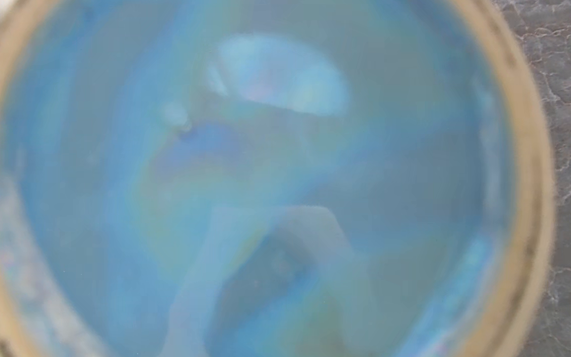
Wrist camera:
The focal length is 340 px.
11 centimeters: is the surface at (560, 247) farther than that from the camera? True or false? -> True
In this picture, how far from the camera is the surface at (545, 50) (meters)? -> Roughly 0.188 meters
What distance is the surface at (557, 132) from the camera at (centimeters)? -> Roughly 17.8 centimeters
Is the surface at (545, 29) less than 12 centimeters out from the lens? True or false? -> False
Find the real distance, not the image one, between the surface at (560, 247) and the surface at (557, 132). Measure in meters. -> Roughly 0.053 meters
